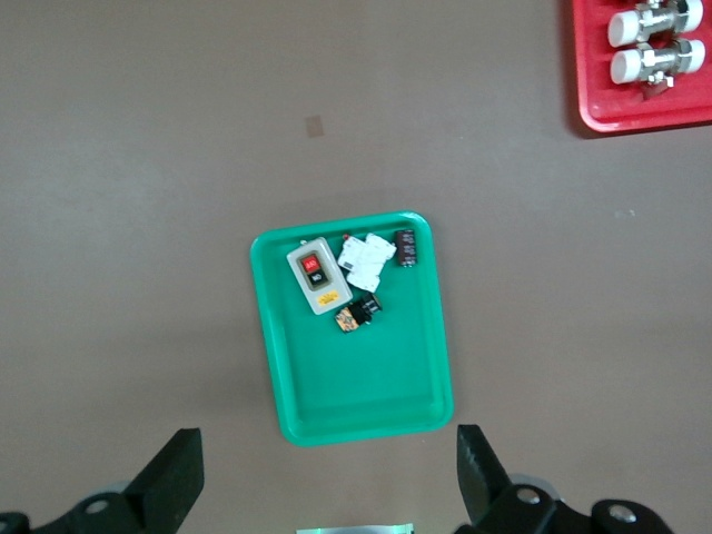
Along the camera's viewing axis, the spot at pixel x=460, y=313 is 65.4 cm out.
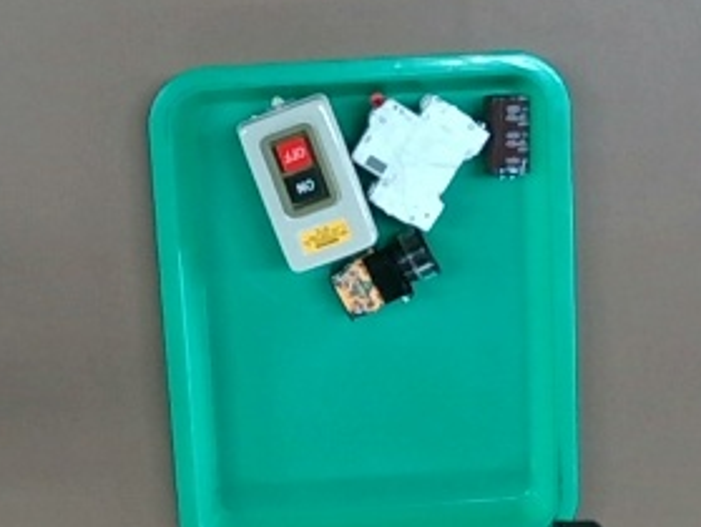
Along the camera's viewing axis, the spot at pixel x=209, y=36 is 61.1 cm out.
